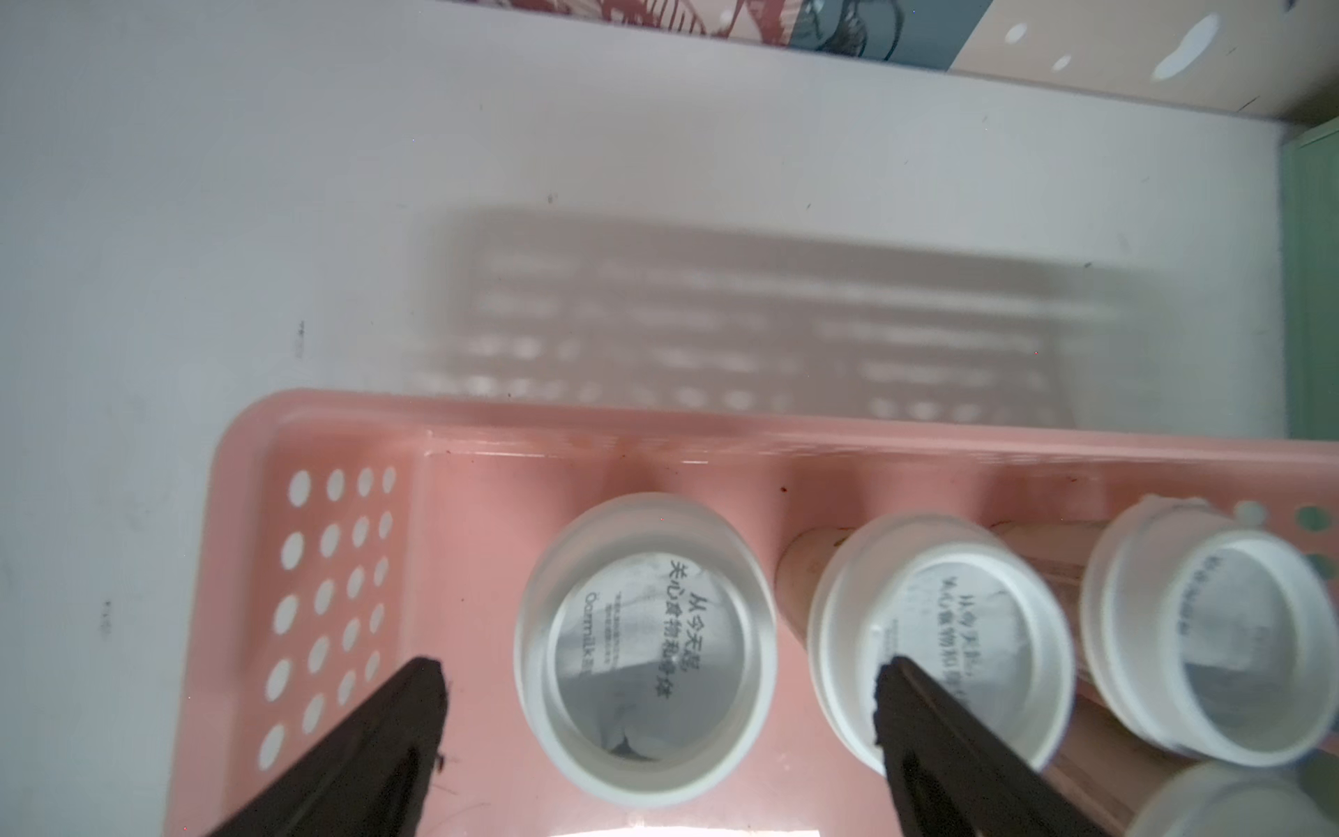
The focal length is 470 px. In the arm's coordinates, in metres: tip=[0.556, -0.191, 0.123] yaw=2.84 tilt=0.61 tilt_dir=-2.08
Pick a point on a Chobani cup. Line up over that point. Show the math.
Chobani cup: pixel (918, 588)
Spot straight below the gripper: (647, 629)
Error right in the picture ≈ 0.076 m
Error up in the picture ≈ 0.007 m
Picture right, in the arm's axes = (cos(yaw), sin(yaw)) = (cos(2.84), sin(2.84)) = (-0.955, 0.297)
Picture up, in the arm's axes = (-sin(yaw), cos(yaw)) = (-0.297, -0.955)
Move = error right × picture right + error up × picture up = 0.076 × (-0.955, 0.297) + 0.007 × (-0.297, -0.955) = (-0.075, 0.016) m
Target = tip + move = (0.556, -0.191) + (-0.075, 0.016) = (0.481, -0.175) m
Distance to move = √((-0.075)² + 0.016²) = 0.077 m
Lined up before moving (within 0.02 m)? 0.077 ≥ 0.02, so no
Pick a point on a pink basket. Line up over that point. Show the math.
Pink basket: pixel (443, 492)
Spot straight below the gripper: (647, 629)
Error right in the picture ≈ -0.073 m
Error up in the picture ≈ 0.031 m
Picture right, in the arm's axes = (cos(yaw), sin(yaw)) = (cos(2.84), sin(2.84)) = (-0.955, 0.297)
Picture up, in the arm's axes = (-sin(yaw), cos(yaw)) = (-0.297, -0.955)
Move = error right × picture right + error up × picture up = -0.073 × (-0.955, 0.297) + 0.031 × (-0.297, -0.955) = (0.061, -0.051) m
Target = tip + move = (0.556, -0.191) + (0.061, -0.051) = (0.617, -0.242) m
Distance to move = √(0.061² + (-0.051)²) = 0.080 m
Lined up before moving (within 0.02 m)? 0.080 ≥ 0.02, so no
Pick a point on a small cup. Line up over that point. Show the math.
Small cup: pixel (1197, 605)
Spot straight below the gripper: (647, 629)
Error right in the picture ≈ 0.166 m
Error up in the picture ≈ -0.001 m
Picture right, in the arm's axes = (cos(yaw), sin(yaw)) = (cos(2.84), sin(2.84)) = (-0.955, 0.297)
Picture up, in the arm's axes = (-sin(yaw), cos(yaw)) = (-0.297, -0.955)
Move = error right × picture right + error up × picture up = 0.166 × (-0.955, 0.297) + (-0.001) × (-0.297, -0.955) = (-0.158, 0.050) m
Target = tip + move = (0.556, -0.191) + (-0.158, 0.050) = (0.398, -0.141) m
Distance to move = √((-0.158)² + 0.050²) = 0.166 m
Lined up before moving (within 0.02 m)? 0.166 ≥ 0.02, so no
